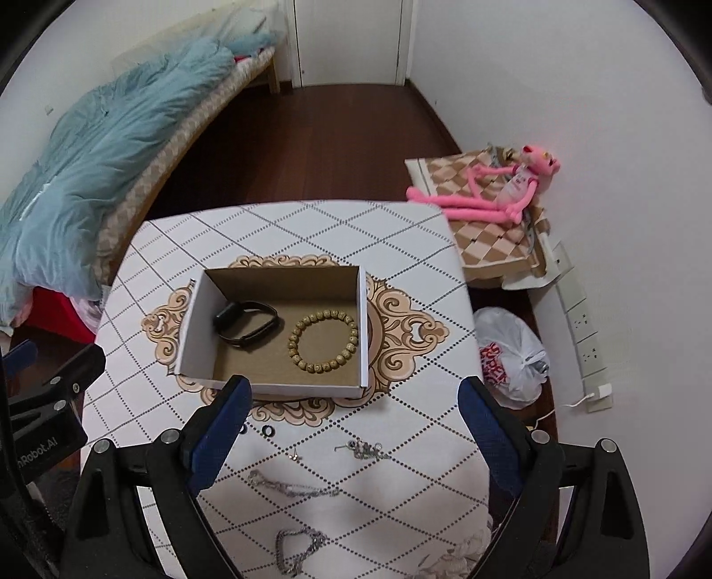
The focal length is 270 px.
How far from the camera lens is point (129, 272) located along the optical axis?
0.353m

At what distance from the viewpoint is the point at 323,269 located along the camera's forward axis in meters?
0.274

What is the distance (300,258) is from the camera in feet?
1.179

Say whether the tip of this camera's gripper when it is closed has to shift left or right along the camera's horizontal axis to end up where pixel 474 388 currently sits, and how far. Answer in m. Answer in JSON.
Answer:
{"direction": "right", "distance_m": 0.046}

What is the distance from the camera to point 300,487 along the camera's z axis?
0.763 ft

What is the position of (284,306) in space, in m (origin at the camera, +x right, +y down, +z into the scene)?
(-0.084, 0.004, 0.322)

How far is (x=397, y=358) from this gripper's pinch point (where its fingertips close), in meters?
0.178

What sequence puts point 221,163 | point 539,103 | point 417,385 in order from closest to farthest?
point 417,385, point 539,103, point 221,163

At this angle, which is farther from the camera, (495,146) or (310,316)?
(495,146)

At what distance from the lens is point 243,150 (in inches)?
48.94

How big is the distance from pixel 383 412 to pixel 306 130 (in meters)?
1.561

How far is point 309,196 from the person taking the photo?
105.4 centimetres

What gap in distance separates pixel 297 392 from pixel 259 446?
0.269 feet

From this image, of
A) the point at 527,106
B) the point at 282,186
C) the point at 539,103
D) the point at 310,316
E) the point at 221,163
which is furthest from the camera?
the point at 221,163

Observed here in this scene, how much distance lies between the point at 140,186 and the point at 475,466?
0.864 meters

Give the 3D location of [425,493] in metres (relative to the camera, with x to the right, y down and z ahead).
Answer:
(0.075, 0.198, 0.229)

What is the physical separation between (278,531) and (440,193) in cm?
84.2

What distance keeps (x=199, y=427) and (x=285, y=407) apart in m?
0.215

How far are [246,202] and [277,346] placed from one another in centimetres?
95.4

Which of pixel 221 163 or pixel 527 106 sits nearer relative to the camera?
pixel 527 106

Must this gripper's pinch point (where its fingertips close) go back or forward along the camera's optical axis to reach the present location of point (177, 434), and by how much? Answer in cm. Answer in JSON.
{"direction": "back", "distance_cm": 6.3}

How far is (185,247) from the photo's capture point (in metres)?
0.374

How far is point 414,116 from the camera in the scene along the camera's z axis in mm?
1457

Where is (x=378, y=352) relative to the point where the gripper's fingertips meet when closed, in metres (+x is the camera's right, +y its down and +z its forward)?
(0.026, 0.018, 0.173)

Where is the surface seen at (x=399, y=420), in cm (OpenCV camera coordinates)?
(4.8, 12.3, 26.7)

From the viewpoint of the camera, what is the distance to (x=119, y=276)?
1.146 feet

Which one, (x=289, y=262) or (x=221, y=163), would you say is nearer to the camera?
(x=289, y=262)
